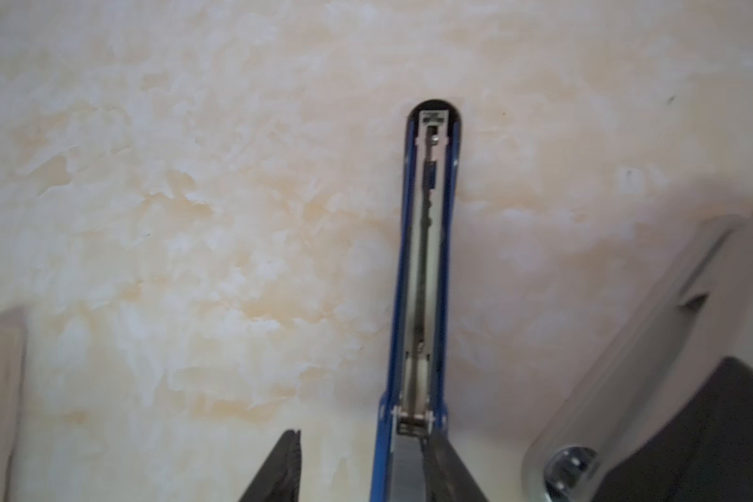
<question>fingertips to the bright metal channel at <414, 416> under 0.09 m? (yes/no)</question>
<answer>yes</answer>
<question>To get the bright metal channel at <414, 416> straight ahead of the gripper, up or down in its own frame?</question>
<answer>down</answer>
